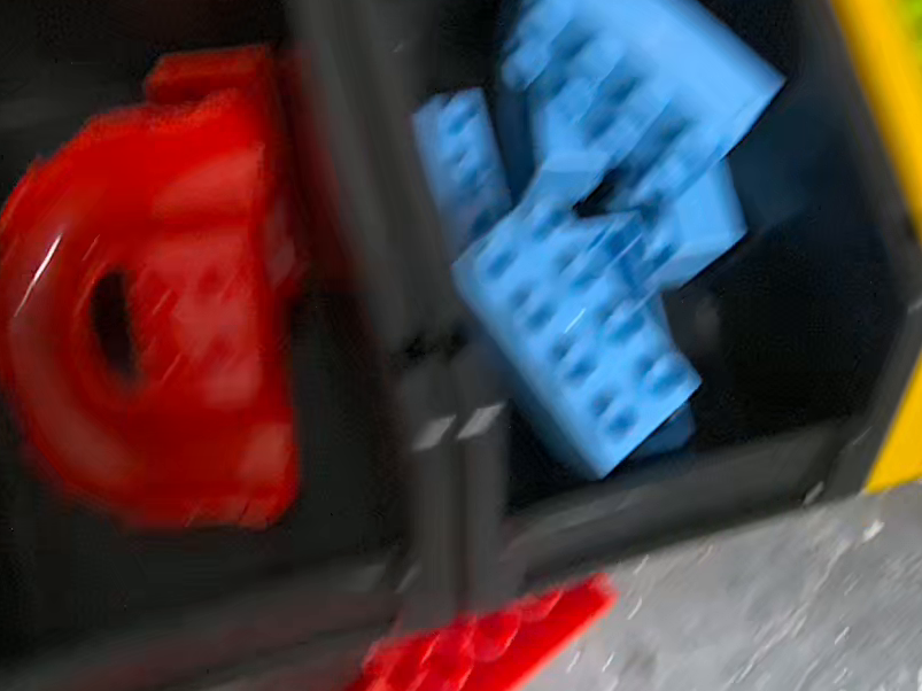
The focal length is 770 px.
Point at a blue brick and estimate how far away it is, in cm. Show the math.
Pixel: (605, 378)
Edges: (503, 220), (641, 440)
Apparent size = √((641 - 503)² + (440 - 220)²) = 260 px
True size ≈ 6.2 cm
Depth = focal length · true size / apparent size = 770 · 6.2 / 260 = 18.4 cm
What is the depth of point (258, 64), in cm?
21.2
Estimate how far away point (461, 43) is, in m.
0.252
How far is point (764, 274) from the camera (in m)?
0.222
